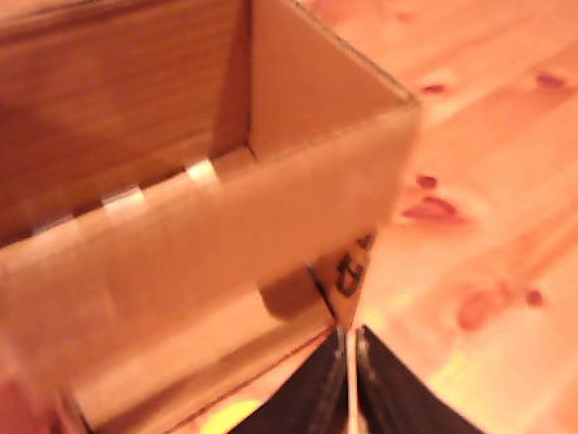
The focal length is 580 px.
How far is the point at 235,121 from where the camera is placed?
30.7 cm

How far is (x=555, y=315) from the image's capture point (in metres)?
0.351

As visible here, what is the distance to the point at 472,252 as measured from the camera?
37.7 cm

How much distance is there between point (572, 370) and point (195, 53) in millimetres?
271

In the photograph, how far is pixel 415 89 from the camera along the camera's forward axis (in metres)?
0.473

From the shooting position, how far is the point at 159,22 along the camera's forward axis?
242 millimetres

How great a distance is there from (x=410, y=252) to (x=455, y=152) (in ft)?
0.342

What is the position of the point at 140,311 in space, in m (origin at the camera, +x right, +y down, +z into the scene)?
(-0.047, 0.030, 0.190)

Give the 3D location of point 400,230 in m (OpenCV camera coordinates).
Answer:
(0.074, 0.009, 0.384)

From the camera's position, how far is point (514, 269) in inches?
14.58

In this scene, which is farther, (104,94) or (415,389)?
(104,94)

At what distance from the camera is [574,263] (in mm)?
376

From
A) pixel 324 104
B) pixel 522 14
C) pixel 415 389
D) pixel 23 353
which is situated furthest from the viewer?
pixel 522 14

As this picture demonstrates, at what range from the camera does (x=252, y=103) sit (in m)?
0.301

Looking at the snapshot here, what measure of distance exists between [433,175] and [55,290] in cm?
31.0

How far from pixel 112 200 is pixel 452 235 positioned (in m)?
0.217

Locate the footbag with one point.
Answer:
(227, 428)

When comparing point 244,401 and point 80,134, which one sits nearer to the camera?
point 80,134
